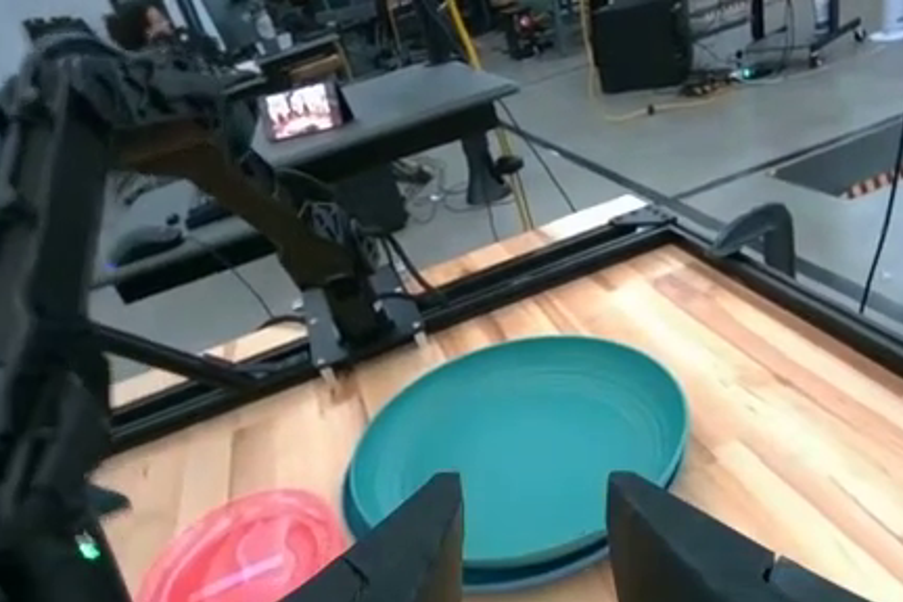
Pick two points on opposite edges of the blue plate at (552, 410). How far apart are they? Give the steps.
True span ≈ 25.1 cm
Opposite edges: (356, 454), (682, 454)
Apparent span = 682 − 356 = 326 px
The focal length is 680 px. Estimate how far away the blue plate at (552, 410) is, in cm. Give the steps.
Distance = focal length × true span / apparent span = 680 × 25.1 / 326 = 52.4 cm
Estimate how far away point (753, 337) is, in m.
0.579
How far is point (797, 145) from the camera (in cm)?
295.1
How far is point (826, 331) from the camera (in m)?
0.558
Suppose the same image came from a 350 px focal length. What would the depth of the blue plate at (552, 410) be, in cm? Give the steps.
Distance = focal length × true span / apparent span = 350 × 25.1 / 326 = 26.9 cm
